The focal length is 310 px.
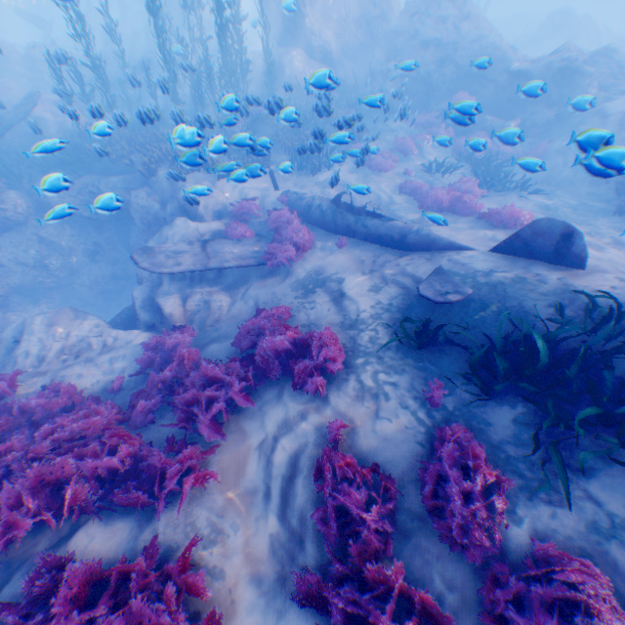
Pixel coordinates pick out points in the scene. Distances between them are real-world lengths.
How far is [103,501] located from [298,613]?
10.2ft

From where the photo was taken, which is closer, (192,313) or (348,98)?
(192,313)

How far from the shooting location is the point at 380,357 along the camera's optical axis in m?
5.71

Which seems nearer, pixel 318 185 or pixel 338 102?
pixel 318 185

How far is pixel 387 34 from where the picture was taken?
1891cm

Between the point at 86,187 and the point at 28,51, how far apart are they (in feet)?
57.9

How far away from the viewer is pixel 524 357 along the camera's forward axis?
179 inches

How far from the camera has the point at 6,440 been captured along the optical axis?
5172 mm

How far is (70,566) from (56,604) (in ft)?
0.94

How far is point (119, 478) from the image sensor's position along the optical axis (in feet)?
14.7

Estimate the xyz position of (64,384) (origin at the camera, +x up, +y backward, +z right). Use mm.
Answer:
(-1558, -6785, -5375)

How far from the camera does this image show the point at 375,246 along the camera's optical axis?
32.0 feet

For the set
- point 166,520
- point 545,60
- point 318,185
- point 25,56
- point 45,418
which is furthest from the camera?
point 25,56

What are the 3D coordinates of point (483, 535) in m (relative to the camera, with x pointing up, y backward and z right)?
(-2.55, -3.57, 1.96)

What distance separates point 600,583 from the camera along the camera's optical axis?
10.2ft

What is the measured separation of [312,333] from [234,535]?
330 cm

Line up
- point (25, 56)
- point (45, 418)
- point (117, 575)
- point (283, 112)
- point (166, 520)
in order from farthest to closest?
point (25, 56)
point (283, 112)
point (45, 418)
point (166, 520)
point (117, 575)

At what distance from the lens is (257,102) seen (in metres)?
10.4

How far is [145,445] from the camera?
16.7ft

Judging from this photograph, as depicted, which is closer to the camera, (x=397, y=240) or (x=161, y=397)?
(x=161, y=397)

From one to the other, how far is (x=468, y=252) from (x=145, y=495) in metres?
8.25

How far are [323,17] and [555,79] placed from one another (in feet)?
45.2

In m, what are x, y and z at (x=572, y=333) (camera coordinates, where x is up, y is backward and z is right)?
(-0.34, -5.04, 4.20)
